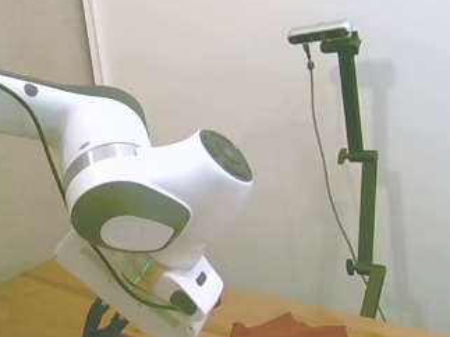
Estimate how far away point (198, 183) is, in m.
0.505
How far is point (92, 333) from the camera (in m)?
0.703
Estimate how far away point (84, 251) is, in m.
0.647
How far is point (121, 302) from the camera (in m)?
0.649
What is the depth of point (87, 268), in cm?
65.2
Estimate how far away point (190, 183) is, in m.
0.504
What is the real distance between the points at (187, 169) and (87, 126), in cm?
10.9
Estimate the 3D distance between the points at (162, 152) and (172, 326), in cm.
22.6
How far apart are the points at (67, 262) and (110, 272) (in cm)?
5.8
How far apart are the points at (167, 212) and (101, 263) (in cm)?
17.6
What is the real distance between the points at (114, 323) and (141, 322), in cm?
4.6
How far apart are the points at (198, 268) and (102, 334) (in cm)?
17.1
